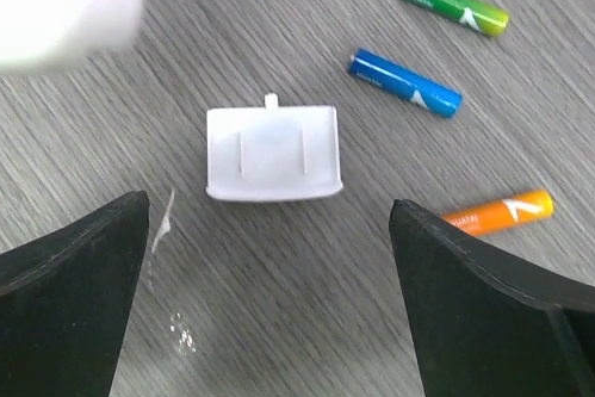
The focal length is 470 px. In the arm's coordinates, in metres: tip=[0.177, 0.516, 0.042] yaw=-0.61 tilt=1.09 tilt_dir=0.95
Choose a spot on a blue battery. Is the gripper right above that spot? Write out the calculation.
Blue battery: pixel (367, 67)
Where the gripper would land: (267, 213)
Gap right in the image ≈ 0.037 m
Gap up in the image ≈ 0.052 m
Image right, in the arm's axes = (cos(yaw), sin(yaw)) = (cos(-0.61), sin(-0.61)) = (0.820, -0.573)
Image up, in the arm's axes = (-sin(yaw), cos(yaw)) = (0.573, 0.820)
Move = gap right · image right + gap up · image up = 0.037 · (0.820, -0.573) + 0.052 · (0.573, 0.820) = (0.060, 0.021) m
Target = tip + move = (0.177, 0.516) + (0.060, 0.021) = (0.237, 0.537) m
Length of the move = √(0.060² + 0.021²) = 0.064 m
Lined up (within 0.02 m)? 0.064 ≥ 0.02, so no
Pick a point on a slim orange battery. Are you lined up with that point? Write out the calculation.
Slim orange battery: pixel (532, 205)
Where the gripper would land: (267, 213)
Gap right in the image ≈ 0.094 m
Gap up in the image ≈ 0.002 m
Image right, in the arm's axes = (cos(yaw), sin(yaw)) = (cos(-0.61), sin(-0.61)) = (0.820, -0.573)
Image up, in the arm's axes = (-sin(yaw), cos(yaw)) = (0.573, 0.820)
Move = gap right · image right + gap up · image up = 0.094 · (0.820, -0.573) + 0.002 · (0.573, 0.820) = (0.078, -0.052) m
Target = tip + move = (0.177, 0.516) + (0.078, -0.052) = (0.255, 0.464) m
Length of the move = √(0.078² + (-0.052)²) = 0.094 m
Lined up (within 0.02 m)? 0.094 ≥ 0.02, so no
